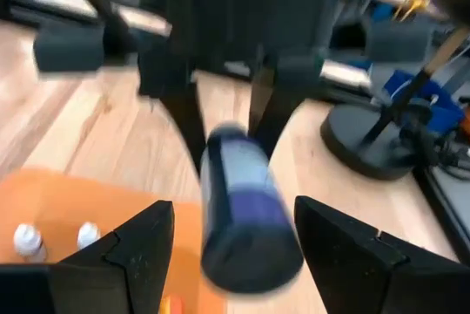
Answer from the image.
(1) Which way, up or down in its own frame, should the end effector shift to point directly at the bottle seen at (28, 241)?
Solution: Down.
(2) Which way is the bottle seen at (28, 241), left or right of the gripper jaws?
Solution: Left.
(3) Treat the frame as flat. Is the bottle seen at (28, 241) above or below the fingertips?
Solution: Below.
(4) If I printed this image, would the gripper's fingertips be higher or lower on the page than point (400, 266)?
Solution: Higher.
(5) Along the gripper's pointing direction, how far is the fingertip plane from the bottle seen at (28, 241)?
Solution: 87 millimetres.
